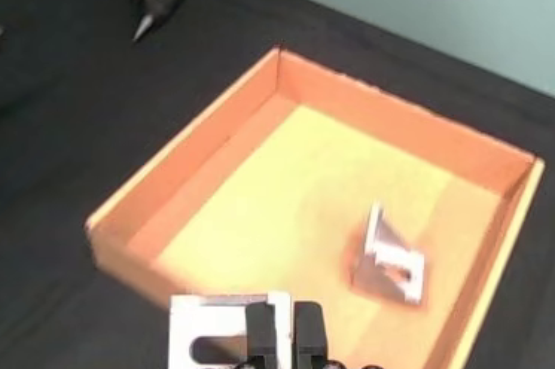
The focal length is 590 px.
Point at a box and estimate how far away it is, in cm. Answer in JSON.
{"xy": [250, 206], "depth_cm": 38.2}
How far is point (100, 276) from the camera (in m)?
0.34
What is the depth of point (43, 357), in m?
0.31
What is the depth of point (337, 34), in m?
0.53
